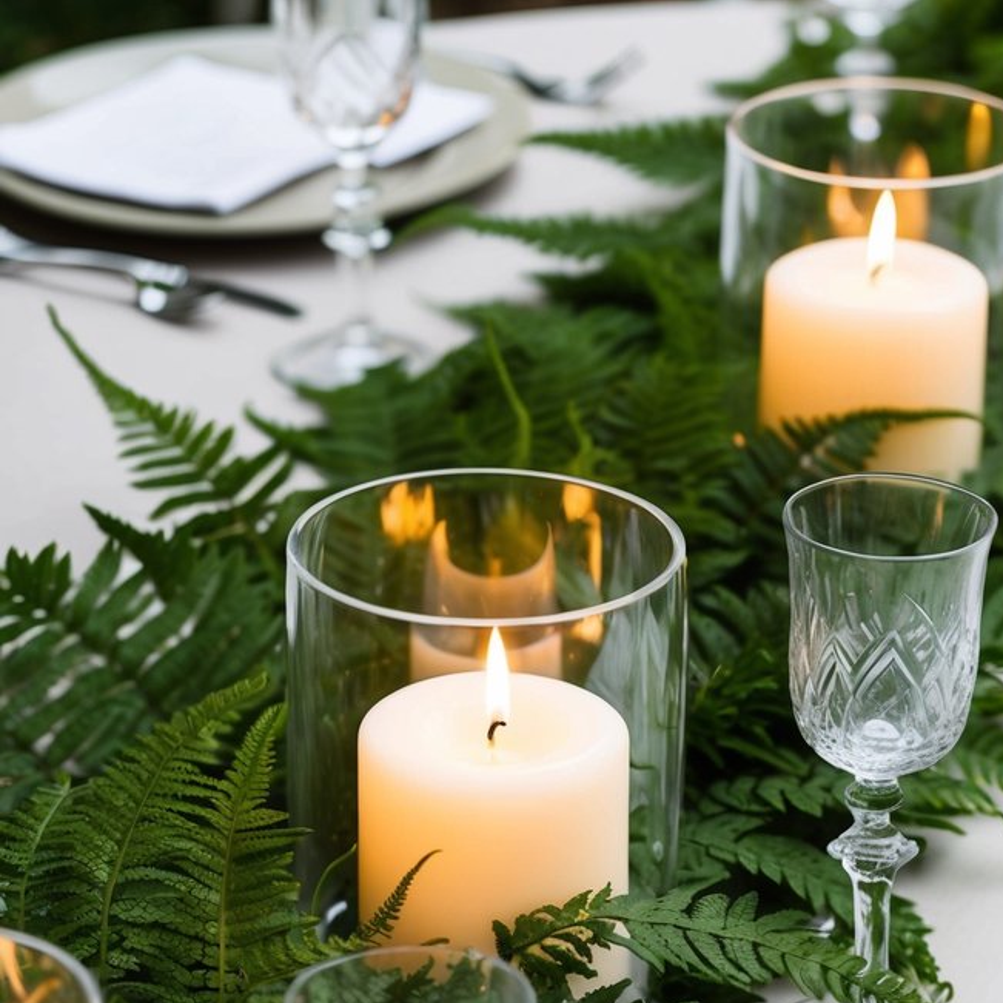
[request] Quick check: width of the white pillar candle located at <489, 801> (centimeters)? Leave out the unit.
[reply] 7.9
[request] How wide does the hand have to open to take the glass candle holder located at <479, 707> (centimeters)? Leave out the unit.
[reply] 11.1
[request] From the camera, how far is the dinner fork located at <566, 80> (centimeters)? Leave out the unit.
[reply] 171.1
